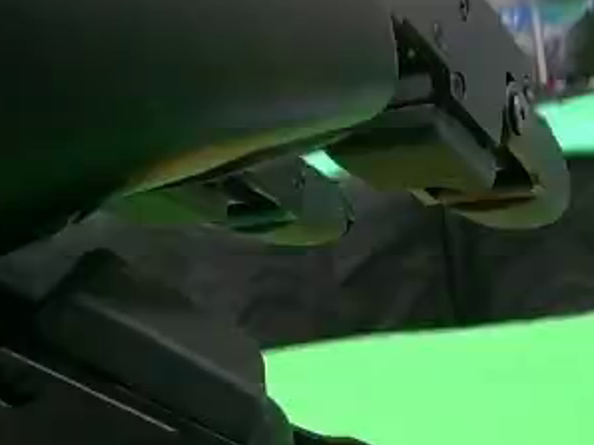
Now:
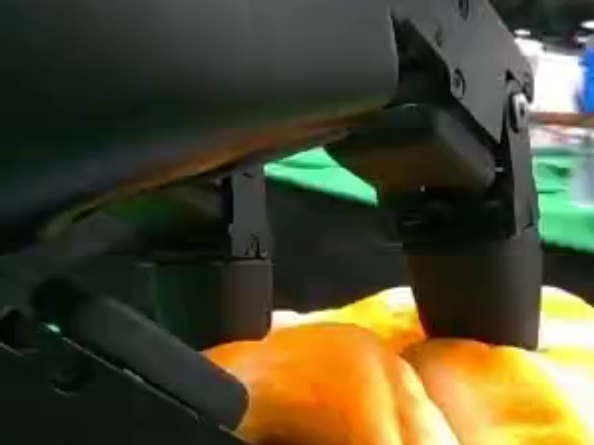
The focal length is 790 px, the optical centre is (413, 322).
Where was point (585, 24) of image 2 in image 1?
out of view
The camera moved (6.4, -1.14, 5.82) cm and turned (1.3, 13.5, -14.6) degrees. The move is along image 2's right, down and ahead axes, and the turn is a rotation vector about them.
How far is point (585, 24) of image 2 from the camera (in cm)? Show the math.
Same point in image 1: out of view, so can't triangulate
Estimated depth ≈ 520.0 cm
